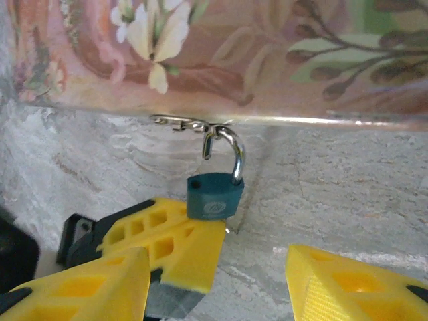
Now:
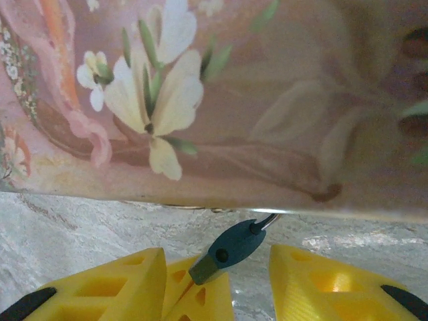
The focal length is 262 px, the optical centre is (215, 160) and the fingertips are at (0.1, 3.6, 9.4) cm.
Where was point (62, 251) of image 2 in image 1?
[84, 211]
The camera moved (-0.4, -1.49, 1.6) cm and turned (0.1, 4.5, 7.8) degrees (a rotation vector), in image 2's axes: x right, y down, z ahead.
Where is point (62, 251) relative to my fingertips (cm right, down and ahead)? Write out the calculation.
In image 1: (84, 211)
Lens distortion: small
With the camera's turn undone = (84, 211) rotated by (-0.1, -4.5, -7.8) degrees = (66, 233)
Shift in y = 233 - 251 = -18 px
Pixels from centre = 233 - 160 = 73 px
Depth = (focal length × move down - pixels from centre × move ahead) / shift = (262 × (-1.49) - 73 × 1.6) / (-18) = (-390.38 - 116.8) / (-18) = -507.18 / (-18) = 28.2 cm
Right of the camera ≈ -16.7 cm
Down from the camera ≈ 10.0 cm
From the fingertips = (right, down, depth) - fingertips = (-16.7, 10.0, 28.2) - (0.1, 3.6, 9.4) = (-16.8, 6.4, 18.8) cm
Would the fingertips close on that exact spot? no
